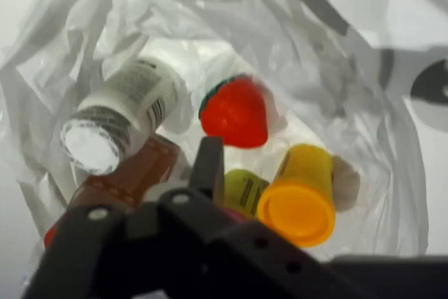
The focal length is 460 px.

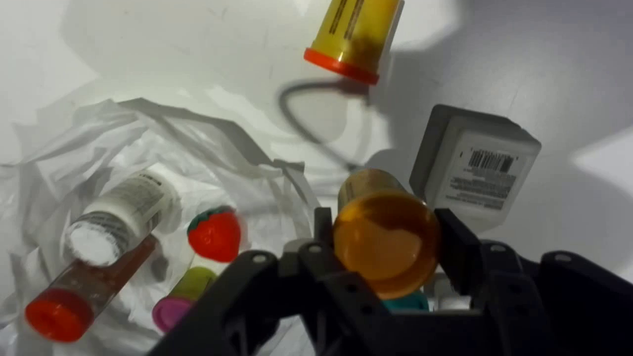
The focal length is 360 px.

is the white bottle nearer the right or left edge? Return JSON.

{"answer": "left"}

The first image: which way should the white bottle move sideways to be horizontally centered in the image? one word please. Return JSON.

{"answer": "right"}

